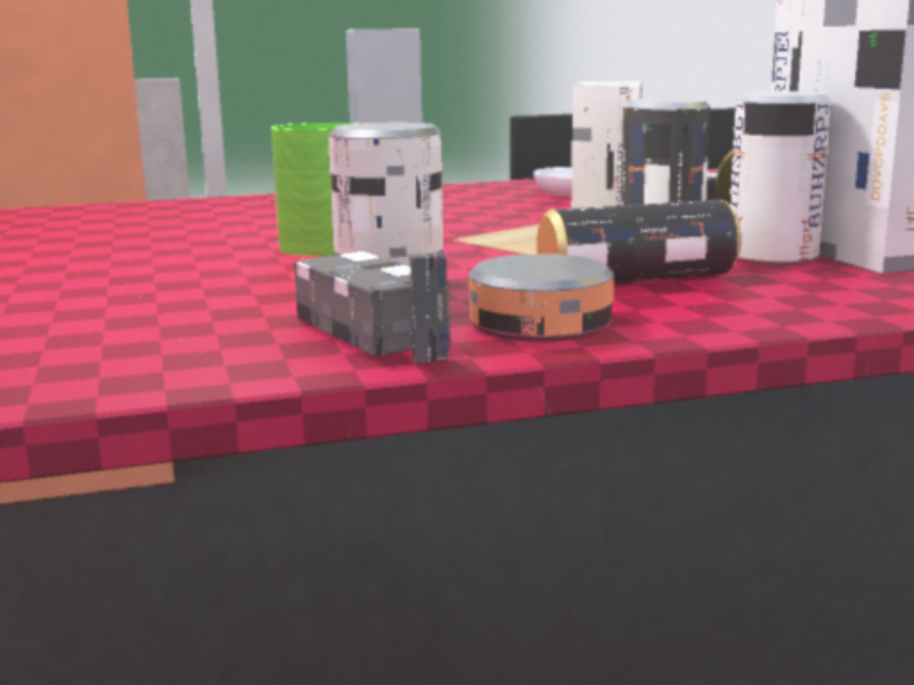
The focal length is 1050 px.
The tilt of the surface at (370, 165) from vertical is 0°.
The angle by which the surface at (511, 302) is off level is 90°.
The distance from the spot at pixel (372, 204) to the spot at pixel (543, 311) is 15.4 cm.
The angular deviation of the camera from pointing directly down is 74°.
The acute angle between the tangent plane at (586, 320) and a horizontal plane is 90°.
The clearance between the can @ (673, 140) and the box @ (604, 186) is 0.7 cm.
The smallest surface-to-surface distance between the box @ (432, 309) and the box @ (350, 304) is 1.4 cm.
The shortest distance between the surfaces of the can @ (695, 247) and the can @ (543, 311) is 3.2 cm.
